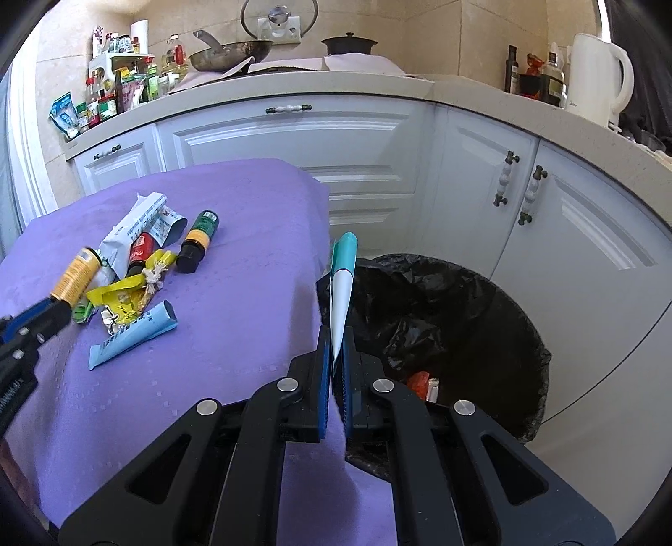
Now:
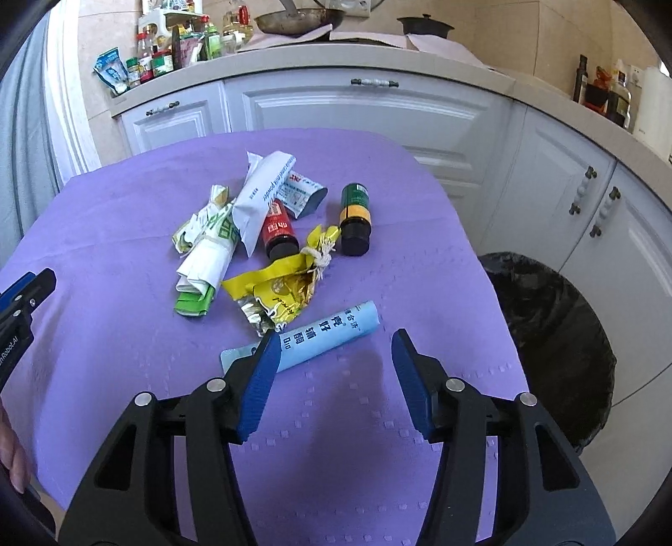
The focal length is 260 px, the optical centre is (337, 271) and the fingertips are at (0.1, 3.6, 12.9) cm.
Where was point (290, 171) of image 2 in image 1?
[162, 208]
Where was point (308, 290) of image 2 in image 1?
[142, 301]
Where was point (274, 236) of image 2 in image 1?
[131, 262]
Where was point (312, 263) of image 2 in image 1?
[145, 281]
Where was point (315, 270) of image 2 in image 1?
[147, 285]
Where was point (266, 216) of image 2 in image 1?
[130, 247]
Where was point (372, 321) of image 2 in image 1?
[164, 319]
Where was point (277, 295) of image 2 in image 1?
[121, 304]
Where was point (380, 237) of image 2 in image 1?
[217, 253]
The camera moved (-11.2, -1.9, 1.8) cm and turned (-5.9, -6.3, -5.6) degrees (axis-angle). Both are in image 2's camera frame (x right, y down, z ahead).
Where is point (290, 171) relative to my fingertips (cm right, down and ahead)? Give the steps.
Match in image 1: (162, 208)
Lens distortion: too large to triangulate
Depth by eye ≈ 22.9 cm
Right of the camera ≈ -4.4 cm
Down from the camera ≈ -9.3 cm
From the fingertips = (right, down, depth) - fingertips = (-4.4, -9.3, 22.9) - (0.1, 3.6, 12.9) = (-4.5, -12.9, 10.0) cm
Between the fingers? no
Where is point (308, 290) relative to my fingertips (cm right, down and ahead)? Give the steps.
Match in image 1: (142, 301)
Lens distortion: too large to triangulate
Depth by eye ≈ 14.5 cm
Right of the camera = (x - centre x) · depth / focal length = (308 - 337) · 14.5 / 260 = -1.6 cm
Down from the camera = (y - centre y) · depth / focal length = (290 - 271) · 14.5 / 260 = 1.1 cm
From the fingertips = (right, down, depth) - fingertips = (-1.6, 1.1, 14.5) - (0.1, 3.6, 12.9) = (-1.7, -2.5, 1.6) cm
Between the fingers? no
